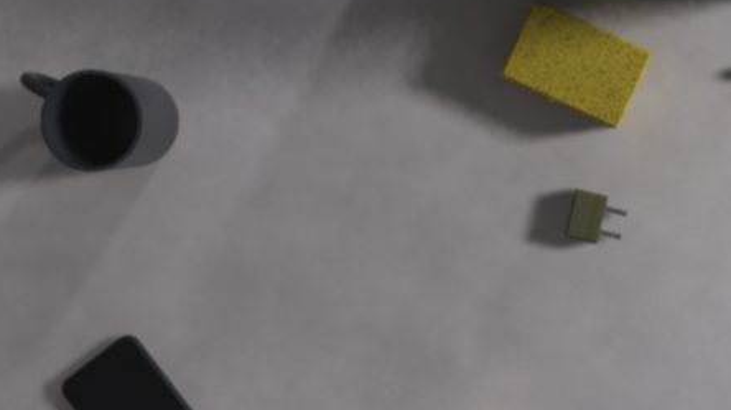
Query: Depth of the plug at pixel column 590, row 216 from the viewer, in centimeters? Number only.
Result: 90.8
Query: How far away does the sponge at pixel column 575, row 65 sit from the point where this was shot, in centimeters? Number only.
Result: 88.1
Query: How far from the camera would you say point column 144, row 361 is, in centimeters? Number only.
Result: 95.7
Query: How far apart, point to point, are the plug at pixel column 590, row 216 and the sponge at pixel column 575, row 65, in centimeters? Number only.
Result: 12.0
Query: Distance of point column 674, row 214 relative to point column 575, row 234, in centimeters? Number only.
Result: 8.3
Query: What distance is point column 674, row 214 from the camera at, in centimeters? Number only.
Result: 91.8
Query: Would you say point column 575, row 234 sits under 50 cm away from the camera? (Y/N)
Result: N
